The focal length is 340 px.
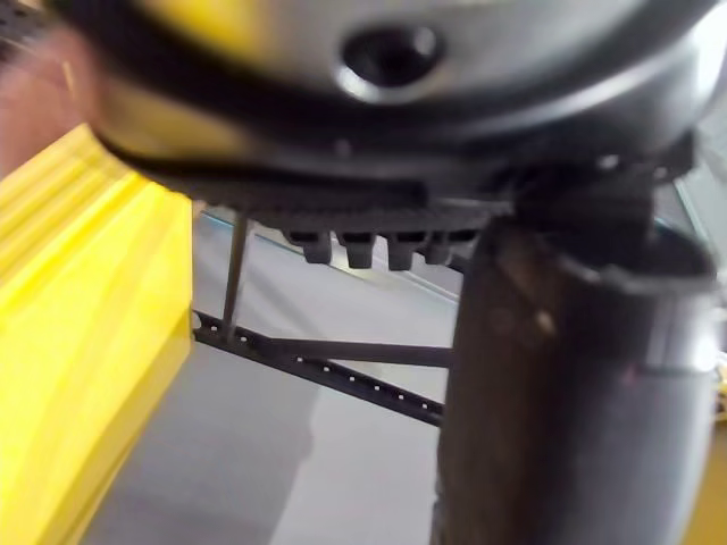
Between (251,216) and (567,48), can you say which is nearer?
(567,48)

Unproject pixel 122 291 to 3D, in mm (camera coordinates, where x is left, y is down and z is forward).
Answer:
(211, -3, 277)

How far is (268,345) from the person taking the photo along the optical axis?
65.8 cm

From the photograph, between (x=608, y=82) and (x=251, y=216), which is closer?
(x=608, y=82)

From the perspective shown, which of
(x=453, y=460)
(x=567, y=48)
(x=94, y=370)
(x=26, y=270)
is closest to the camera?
(x=567, y=48)

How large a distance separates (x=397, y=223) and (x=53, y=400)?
0.315 metres

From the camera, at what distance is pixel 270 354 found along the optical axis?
67.0 cm

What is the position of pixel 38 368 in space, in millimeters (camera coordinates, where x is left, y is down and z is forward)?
(215, 46, 211)

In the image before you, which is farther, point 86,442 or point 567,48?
point 86,442

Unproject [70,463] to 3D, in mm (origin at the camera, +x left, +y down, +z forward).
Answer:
(302, 165, 329)

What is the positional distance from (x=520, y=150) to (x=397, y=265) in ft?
0.264

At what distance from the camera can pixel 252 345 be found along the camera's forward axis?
66.3 centimetres

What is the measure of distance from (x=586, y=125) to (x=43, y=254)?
0.241 m

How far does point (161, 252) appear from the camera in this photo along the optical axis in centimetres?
31.6

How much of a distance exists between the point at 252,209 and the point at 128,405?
1.578 feet

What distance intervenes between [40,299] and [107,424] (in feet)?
0.898

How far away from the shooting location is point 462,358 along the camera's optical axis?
0.201 ft

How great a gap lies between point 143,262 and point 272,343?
0.382m

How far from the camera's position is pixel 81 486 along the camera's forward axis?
0.377 metres

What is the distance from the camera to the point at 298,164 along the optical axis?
53 millimetres

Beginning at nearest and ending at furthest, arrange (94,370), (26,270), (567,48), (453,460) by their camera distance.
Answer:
(567,48), (453,460), (26,270), (94,370)

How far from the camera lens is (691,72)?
4.4 cm

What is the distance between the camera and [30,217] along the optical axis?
18.0 cm
